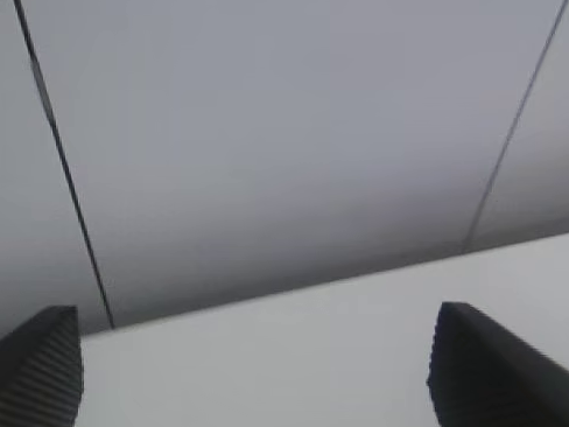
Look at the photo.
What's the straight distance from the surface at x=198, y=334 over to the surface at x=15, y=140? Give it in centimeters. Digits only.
20.3

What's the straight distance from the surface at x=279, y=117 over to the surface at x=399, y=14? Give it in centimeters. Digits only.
11.9

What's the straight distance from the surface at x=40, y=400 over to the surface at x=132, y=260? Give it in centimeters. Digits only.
45.2

